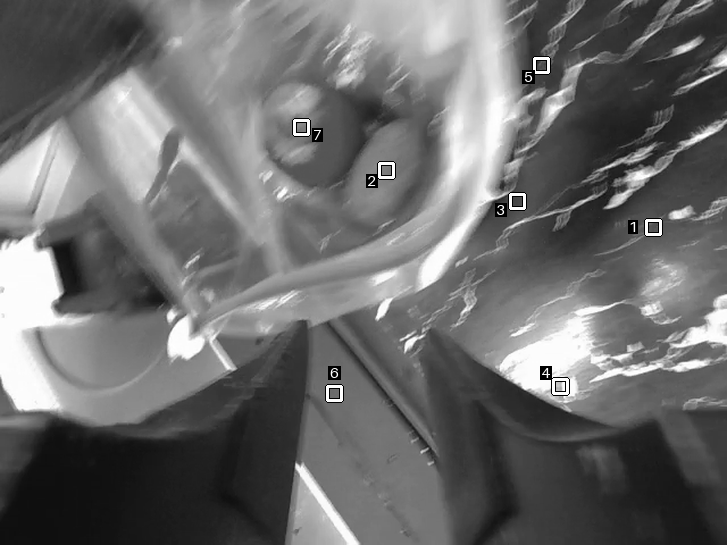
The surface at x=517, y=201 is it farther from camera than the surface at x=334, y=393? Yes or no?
No
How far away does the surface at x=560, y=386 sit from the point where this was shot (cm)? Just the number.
29.6
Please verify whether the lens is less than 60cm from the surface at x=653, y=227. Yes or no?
Yes
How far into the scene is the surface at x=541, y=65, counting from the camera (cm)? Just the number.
27.6
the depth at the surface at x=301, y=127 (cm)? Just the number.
29.5
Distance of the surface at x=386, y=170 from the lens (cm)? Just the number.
28.7
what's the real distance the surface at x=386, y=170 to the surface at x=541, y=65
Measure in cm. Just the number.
11.6
